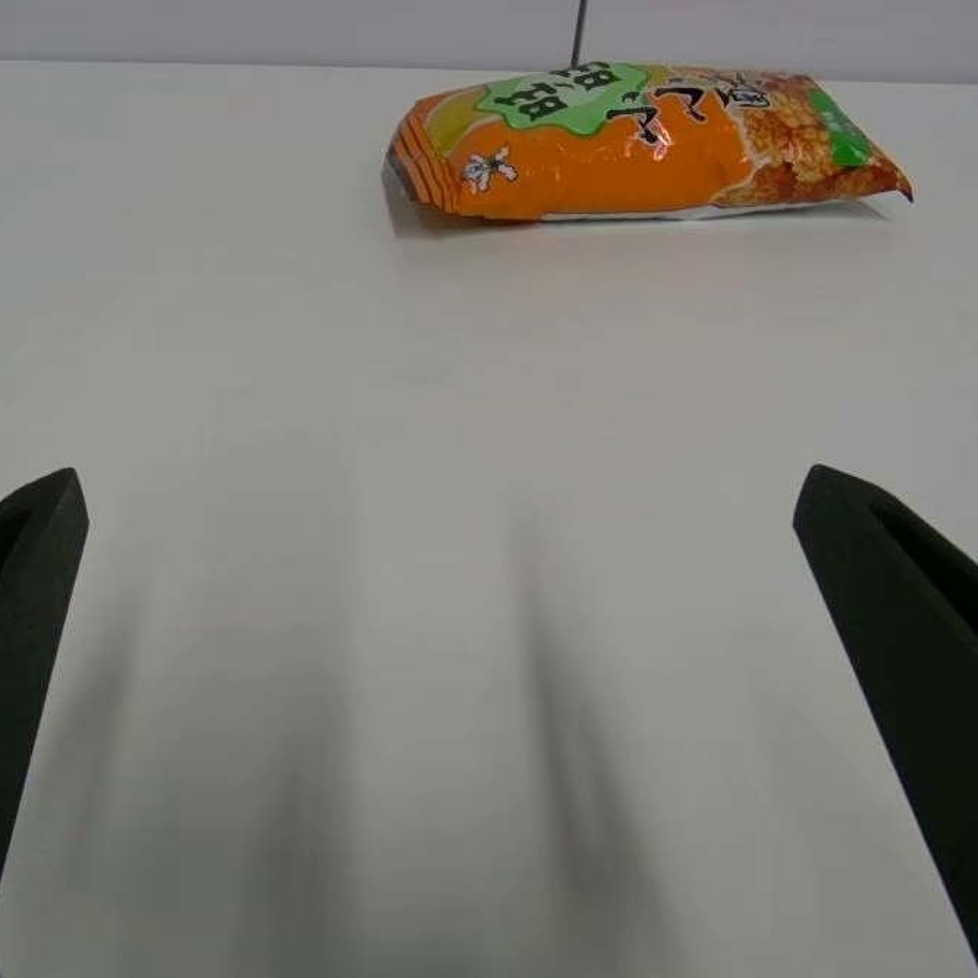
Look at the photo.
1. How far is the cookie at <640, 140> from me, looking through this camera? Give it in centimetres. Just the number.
39.4
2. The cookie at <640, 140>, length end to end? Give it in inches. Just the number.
8.2
